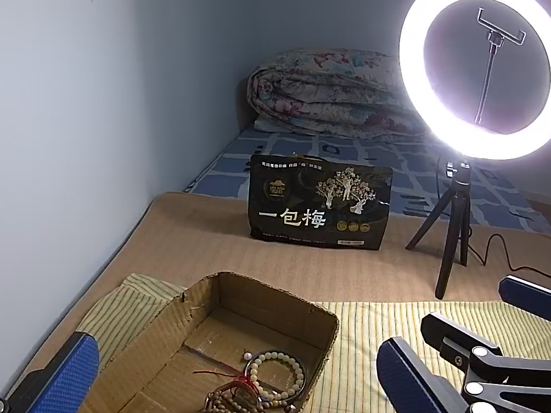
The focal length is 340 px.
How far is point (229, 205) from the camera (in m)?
0.679
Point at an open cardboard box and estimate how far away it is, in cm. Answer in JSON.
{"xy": [277, 301], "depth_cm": 38.4}
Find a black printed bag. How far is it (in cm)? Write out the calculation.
Position in the image: (319, 208)
Endpoints: (247, 194), (389, 209)
Size in the image = √((389 - 247)² + (209 - 194)²) = 143 px
True size ≈ 23.5 cm
Depth = focal length · true size / size in the image = 340 · 23.5 / 143 = 55.9 cm
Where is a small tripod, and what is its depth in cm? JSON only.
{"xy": [450, 241], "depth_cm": 43.0}
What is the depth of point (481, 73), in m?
0.312
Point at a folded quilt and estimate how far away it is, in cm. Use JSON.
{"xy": [327, 98], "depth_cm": 108.5}
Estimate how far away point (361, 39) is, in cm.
117.4
